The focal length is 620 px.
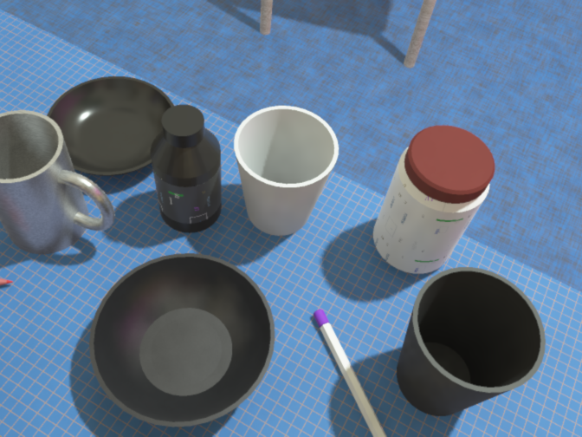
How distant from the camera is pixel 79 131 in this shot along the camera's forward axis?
1.825 feet

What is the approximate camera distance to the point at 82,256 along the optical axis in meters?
0.494

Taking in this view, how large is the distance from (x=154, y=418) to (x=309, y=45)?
1.319 m

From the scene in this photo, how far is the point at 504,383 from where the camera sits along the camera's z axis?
396mm

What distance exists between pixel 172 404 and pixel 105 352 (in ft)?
0.195

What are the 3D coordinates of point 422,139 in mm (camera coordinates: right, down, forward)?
(93, -56, 437)

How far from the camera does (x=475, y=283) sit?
41.3cm

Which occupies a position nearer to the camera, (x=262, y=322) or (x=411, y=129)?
(x=262, y=322)

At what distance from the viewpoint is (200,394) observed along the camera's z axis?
43.7 cm

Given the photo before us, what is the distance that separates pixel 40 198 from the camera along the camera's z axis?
0.435 meters

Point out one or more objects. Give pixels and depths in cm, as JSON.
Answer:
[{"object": "bottle", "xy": [187, 171], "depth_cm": 44.8}, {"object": "cup", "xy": [283, 159], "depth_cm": 52.4}, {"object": "bowl", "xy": [110, 123], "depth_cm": 56.6}, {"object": "jar", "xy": [432, 198], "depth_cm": 42.5}]

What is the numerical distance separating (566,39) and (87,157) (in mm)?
1530

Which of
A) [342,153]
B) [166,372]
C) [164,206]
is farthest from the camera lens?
[342,153]

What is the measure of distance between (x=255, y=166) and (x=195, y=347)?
15.7 centimetres

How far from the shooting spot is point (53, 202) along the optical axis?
0.447m

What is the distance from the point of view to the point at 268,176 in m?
0.537

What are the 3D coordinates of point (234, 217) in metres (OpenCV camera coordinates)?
(-0.049, -0.001, 0.527)

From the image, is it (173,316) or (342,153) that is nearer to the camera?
(173,316)
